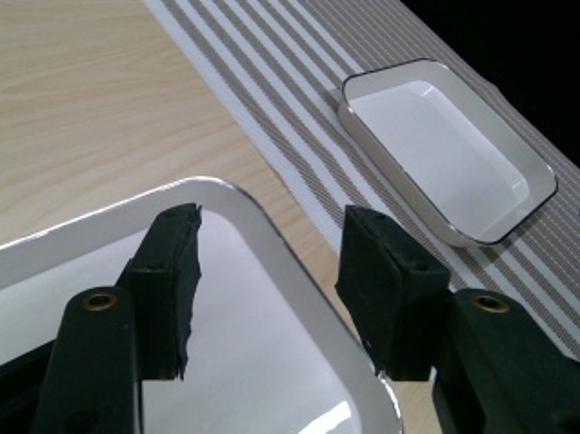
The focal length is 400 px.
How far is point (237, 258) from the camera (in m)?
0.20
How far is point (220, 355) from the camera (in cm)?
17.4
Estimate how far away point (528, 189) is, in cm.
31.6
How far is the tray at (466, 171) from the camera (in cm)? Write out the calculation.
Physical size ≈ 15.9 cm
Edges: (366, 73), (518, 225)
Size in pixels = sqrt((518 - 366)^2 + (225 - 73)^2) = 215 px
Distance = focal length * physical size / size in pixels = 400 * 15.9 / 215 = 29.6 cm
